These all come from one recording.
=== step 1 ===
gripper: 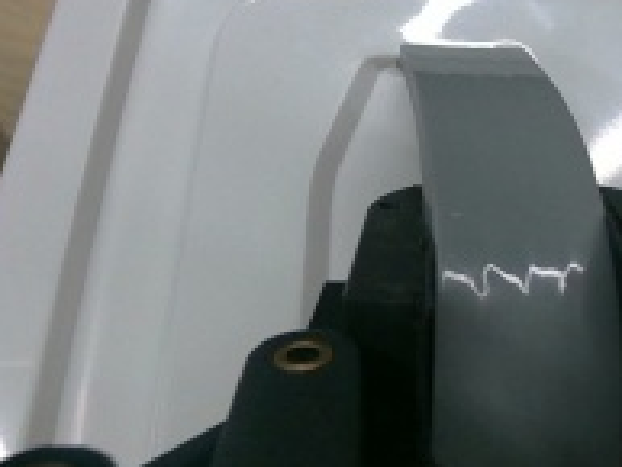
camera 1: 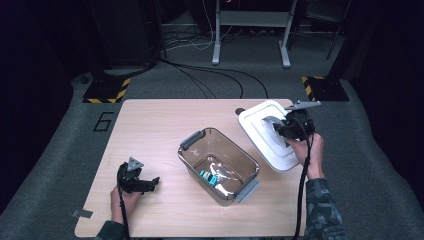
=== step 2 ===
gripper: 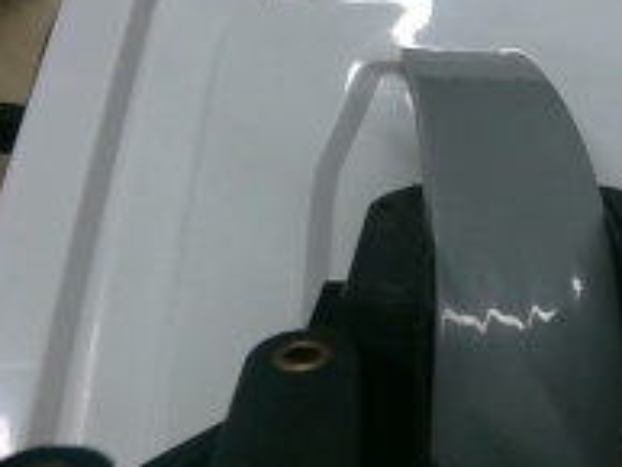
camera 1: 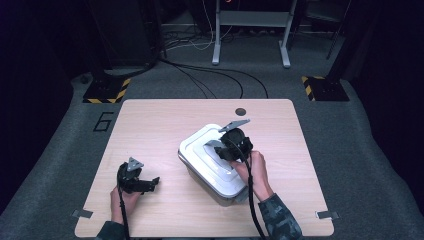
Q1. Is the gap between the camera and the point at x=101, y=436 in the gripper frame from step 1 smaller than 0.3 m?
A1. Yes.

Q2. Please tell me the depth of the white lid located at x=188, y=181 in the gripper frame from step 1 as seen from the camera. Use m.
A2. The white lid located at x=188, y=181 in the gripper frame from step 1 sits about 0.132 m away.

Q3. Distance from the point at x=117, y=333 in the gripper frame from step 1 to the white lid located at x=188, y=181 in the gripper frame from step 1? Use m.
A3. Just about 0.030 m.

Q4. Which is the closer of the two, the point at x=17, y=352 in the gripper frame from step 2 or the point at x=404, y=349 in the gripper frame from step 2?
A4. The point at x=404, y=349 in the gripper frame from step 2 is closest.

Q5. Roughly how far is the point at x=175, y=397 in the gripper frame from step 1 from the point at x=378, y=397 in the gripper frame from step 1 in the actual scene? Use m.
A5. I'd say 0.043 m.

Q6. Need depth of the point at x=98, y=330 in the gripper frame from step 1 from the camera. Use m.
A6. That's 0.117 m.

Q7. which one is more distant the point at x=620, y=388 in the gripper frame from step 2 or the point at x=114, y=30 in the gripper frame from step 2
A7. It would be the point at x=114, y=30 in the gripper frame from step 2.

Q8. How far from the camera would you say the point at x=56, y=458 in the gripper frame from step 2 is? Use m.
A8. The camera is 0.065 m from the point at x=56, y=458 in the gripper frame from step 2.

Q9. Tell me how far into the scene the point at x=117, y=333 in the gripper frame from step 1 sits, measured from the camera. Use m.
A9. About 0.116 m.

